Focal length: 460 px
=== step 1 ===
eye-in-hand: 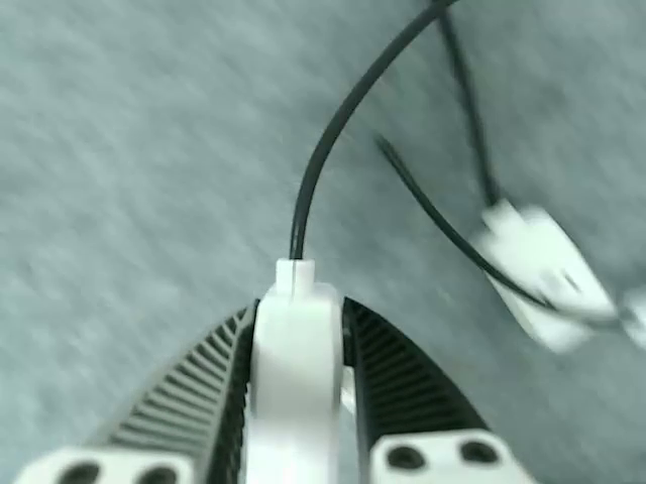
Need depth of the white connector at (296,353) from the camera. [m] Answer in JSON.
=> {"estimate_m": 0.105}
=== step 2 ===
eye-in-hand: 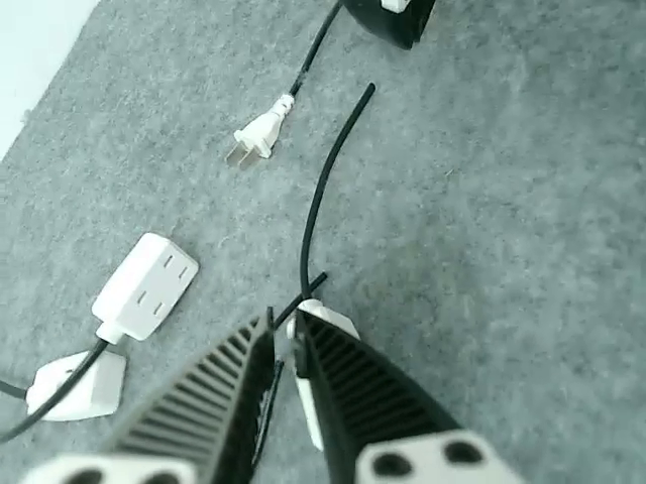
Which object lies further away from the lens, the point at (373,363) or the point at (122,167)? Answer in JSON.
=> {"estimate": "point at (122,167)"}
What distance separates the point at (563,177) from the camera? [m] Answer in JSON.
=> {"estimate_m": 0.167}
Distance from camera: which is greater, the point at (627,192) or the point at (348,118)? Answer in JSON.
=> {"estimate": "point at (348,118)"}
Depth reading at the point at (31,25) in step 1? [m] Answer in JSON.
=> {"estimate_m": 0.171}
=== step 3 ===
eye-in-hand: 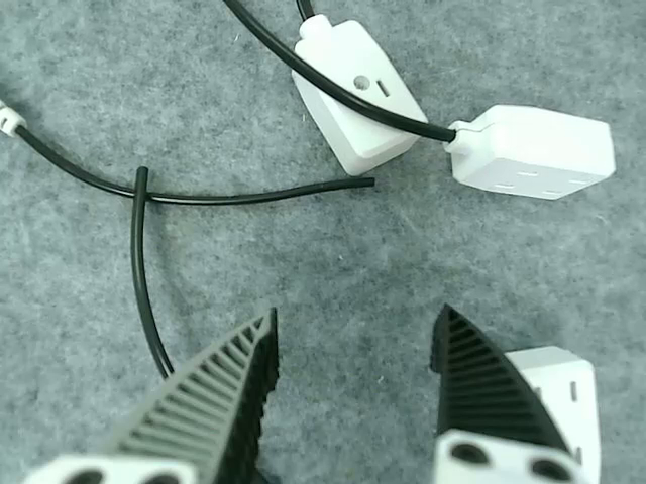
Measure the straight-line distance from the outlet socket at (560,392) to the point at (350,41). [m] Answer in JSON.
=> {"estimate_m": 0.125}
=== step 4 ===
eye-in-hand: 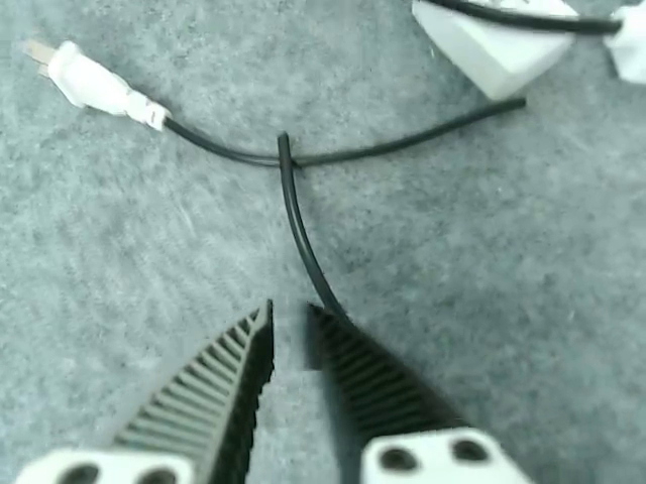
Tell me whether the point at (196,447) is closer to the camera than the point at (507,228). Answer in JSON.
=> {"estimate": true}
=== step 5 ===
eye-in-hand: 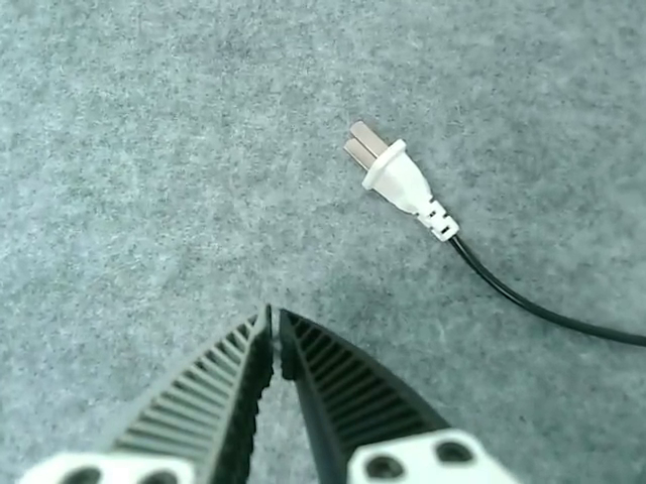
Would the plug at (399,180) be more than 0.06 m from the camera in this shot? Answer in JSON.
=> {"estimate": true}
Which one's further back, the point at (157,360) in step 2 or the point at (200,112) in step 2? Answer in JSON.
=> {"estimate": "point at (200,112) in step 2"}
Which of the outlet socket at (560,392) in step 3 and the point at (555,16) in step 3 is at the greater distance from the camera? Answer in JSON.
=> {"estimate": "point at (555,16) in step 3"}
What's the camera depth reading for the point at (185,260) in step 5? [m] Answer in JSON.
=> {"estimate_m": 0.164}
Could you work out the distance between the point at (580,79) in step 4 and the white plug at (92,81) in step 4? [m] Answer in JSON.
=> {"estimate_m": 0.154}
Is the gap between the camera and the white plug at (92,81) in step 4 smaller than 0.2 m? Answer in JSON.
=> {"estimate": true}
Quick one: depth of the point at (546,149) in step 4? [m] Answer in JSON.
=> {"estimate_m": 0.144}
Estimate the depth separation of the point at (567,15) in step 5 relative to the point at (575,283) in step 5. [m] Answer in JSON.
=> {"estimate_m": 0.025}
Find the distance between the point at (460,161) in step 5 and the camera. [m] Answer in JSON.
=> {"estimate_m": 0.167}
